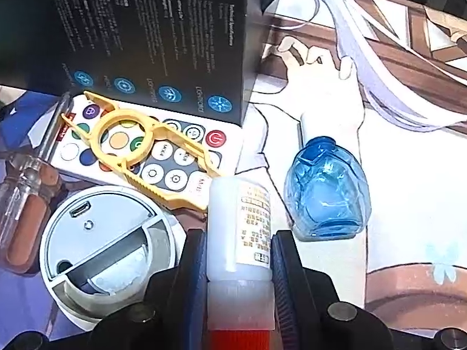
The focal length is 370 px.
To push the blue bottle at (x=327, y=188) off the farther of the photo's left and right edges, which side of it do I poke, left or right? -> Right
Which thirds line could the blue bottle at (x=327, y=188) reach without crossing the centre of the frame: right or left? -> Right
